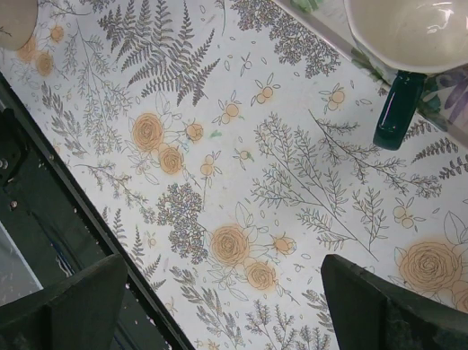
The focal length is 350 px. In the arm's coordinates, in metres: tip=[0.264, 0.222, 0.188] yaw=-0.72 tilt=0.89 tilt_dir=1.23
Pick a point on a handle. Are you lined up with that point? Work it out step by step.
Handle: at (406, 89)
Going straight down, the gripper lands at: (307, 227)
Error right in the picture: about 0.073 m
Error up in the picture: about 0.082 m
Picture right, in the arm's axes = (cos(yaw), sin(yaw)) = (cos(-0.72), sin(-0.72)) = (0.752, -0.659)
Picture up, in the arm's axes = (-sin(yaw), cos(yaw)) = (0.659, 0.752)
Move = error right * picture right + error up * picture up = 0.073 * (0.752, -0.659) + 0.082 * (0.659, 0.752) = (0.109, 0.014) m
Target = tip + move = (0.264, 0.222) + (0.109, 0.014) = (0.373, 0.236) m
Length of the move = sqrt(0.109^2 + 0.014^2) = 0.110 m
Lined up (within 0.02 m)? 0.110 >= 0.02, so no
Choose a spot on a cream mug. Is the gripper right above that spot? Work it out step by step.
Cream mug: at (414, 40)
Going straight down, the gripper lands at: (307, 227)
Error right in the picture: about 0.081 m
Error up in the picture: about 0.141 m
Picture right, in the arm's axes = (cos(yaw), sin(yaw)) = (cos(-0.72), sin(-0.72)) = (0.752, -0.659)
Picture up, in the arm's axes = (-sin(yaw), cos(yaw)) = (0.659, 0.752)
Move = error right * picture right + error up * picture up = 0.081 * (0.752, -0.659) + 0.141 * (0.659, 0.752) = (0.154, 0.053) m
Target = tip + move = (0.264, 0.222) + (0.154, 0.053) = (0.418, 0.275) m
Length of the move = sqrt(0.154^2 + 0.053^2) = 0.163 m
Lined up (within 0.02 m)? 0.163 >= 0.02, so no
